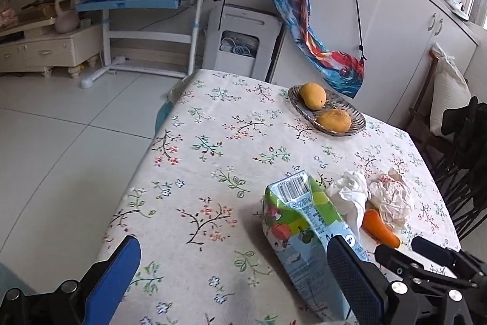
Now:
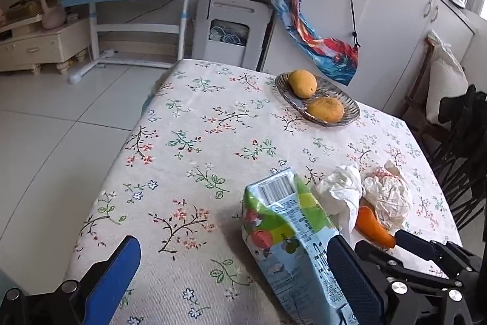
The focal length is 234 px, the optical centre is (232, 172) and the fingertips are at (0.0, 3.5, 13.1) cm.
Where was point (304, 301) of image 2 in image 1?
[318, 287]
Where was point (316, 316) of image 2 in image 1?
[330, 299]
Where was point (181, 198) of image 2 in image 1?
[206, 196]
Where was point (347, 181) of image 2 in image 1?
[355, 185]
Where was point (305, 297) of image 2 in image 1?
[320, 283]
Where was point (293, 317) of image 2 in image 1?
[308, 303]
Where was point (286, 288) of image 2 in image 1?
[303, 275]
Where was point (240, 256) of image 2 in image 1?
[260, 248]
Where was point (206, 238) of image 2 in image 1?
[230, 231]
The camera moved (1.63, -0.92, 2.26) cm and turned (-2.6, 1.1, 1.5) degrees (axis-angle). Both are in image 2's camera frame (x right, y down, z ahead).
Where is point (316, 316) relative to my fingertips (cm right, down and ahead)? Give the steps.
In image 1: (330, 299)
Lens distortion: too large to triangulate
Depth ≈ 11.5 cm
Right of the camera ≈ 5.1 cm
Down from the camera ≈ 8.7 cm
From the fingertips = (right, down, depth) - fingertips = (5.1, 8.7, 11.5) - (0.0, 3.5, 13.1) = (5.1, 5.2, -1.6) cm
Would closing now pinch that exact spot? no
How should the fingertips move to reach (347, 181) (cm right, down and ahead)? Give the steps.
In image 1: (355, 185)
Lens distortion: noticeable, but triangulation still works here
Without the rotation = (355, 185) rotated by (2.6, -1.1, -1.5) degrees = (349, 171)
Disparity in y = 171 - 181 = -10 px
Pixels from centre = 171 - 172 = -1 px
Depth = (focal length * move down - pixels from centre * move ahead) / disparity = (234 * (-0.92) - (-1) * 2.26) / (-10) = (-215.28 - (-2.26)) / (-10) = -213.02 / (-10) = 21.3 cm
Right of the camera ≈ 11.5 cm
Down from the camera ≈ 0.9 cm
From the fingertips = (right, down, depth) - fingertips = (11.5, 0.9, 21.3) - (0.0, 3.5, 13.1) = (11.5, -2.6, 8.2) cm
Would closing now pinch that exact spot? no
